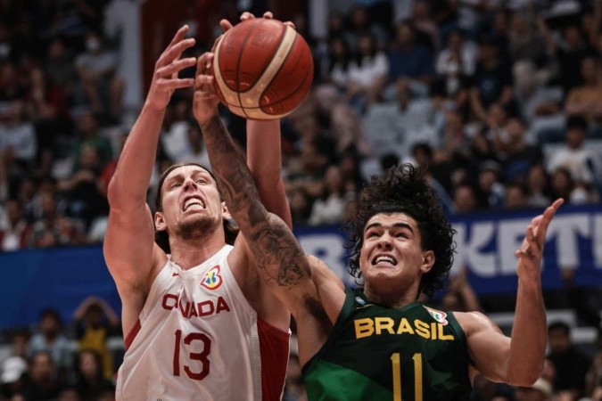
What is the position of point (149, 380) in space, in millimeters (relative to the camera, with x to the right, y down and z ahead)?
(-722, 856, 5070)

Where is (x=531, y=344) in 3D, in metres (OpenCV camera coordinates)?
(0.97, 0.61, 4.48)

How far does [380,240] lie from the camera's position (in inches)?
196

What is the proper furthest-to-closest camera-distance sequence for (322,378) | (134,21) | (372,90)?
(134,21) > (372,90) > (322,378)

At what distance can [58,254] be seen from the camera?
36.2ft

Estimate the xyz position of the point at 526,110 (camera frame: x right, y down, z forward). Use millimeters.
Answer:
(2631, -1045, 12414)

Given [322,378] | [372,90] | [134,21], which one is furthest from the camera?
[134,21]

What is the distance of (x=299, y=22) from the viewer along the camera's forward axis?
1536 centimetres

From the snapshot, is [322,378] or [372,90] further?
[372,90]

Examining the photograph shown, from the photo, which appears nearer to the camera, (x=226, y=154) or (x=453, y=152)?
(x=226, y=154)

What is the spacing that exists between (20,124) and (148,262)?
1033 cm

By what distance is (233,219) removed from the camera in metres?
5.43

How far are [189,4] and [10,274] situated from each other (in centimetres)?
684

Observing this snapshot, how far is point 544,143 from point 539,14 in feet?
7.86

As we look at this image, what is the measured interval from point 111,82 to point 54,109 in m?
1.05

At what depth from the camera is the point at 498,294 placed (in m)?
9.78

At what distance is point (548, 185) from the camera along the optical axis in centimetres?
1034

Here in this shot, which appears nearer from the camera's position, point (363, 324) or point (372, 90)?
point (363, 324)

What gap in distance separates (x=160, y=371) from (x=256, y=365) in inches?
18.0

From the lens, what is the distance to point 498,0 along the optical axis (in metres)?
13.8

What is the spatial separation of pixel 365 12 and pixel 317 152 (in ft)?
9.94

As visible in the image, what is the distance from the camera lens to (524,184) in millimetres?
10461

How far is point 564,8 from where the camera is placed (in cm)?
1348
